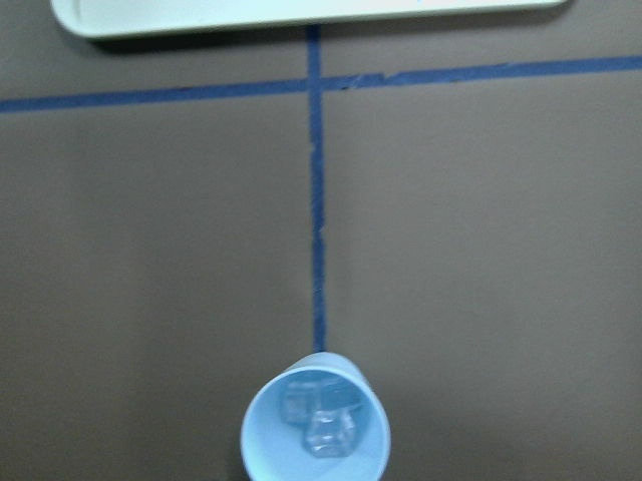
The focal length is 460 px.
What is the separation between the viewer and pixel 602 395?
0.309m

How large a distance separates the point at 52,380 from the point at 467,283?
0.307 meters

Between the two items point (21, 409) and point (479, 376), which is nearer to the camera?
point (479, 376)

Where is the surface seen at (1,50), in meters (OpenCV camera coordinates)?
(-0.241, -0.142, 0.346)

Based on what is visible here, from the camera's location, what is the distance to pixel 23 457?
13.35 inches

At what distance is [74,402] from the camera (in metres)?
0.337

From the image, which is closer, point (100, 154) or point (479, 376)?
point (479, 376)

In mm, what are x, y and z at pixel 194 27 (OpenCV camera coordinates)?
(-90, -148, 325)

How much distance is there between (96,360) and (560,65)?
38.7cm

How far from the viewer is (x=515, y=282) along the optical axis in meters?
0.315

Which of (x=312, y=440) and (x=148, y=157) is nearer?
(x=312, y=440)

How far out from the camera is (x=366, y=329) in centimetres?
32.2

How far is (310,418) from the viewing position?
1.029 feet

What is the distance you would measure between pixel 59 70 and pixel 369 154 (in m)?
0.238

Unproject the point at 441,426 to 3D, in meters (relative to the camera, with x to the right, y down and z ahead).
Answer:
(0.082, 0.128, 0.316)

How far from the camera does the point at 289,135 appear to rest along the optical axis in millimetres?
329

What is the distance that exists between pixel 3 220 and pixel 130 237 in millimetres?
100

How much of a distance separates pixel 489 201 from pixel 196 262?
0.209m

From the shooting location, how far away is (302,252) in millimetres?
327

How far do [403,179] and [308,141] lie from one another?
72 mm

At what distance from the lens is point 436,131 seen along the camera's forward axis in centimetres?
32.1
